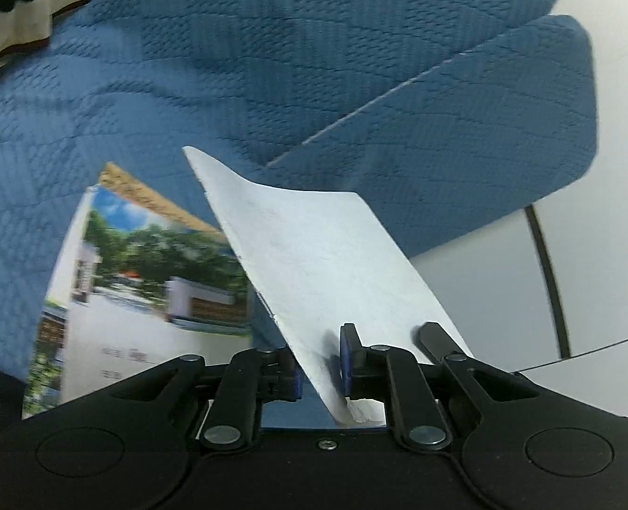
Pick the farther one: the spot at pixel 481,408 or the spot at pixel 565,77. Format: JSON
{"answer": "spot at pixel 565,77"}
Tell me the distance from the camera to the spot at pixel 322,185. I need it in millimetres. Format: JSON
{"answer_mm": 503}
What's the camera's distance to the spot at pixel 384,59? I need it in millimetres. Format: JSON
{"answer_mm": 374}
